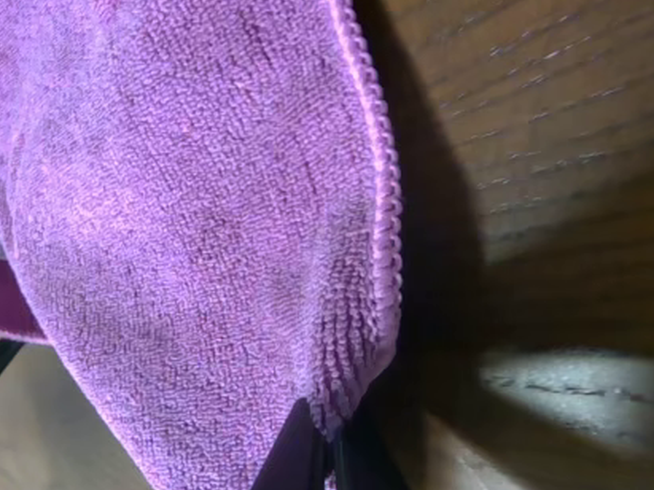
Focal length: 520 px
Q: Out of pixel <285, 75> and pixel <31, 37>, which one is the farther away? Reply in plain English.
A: I think pixel <31, 37>.
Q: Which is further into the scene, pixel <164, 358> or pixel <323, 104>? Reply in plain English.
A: The more distant is pixel <164, 358>.
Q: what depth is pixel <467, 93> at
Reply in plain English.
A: I'd estimate 3.1 in.
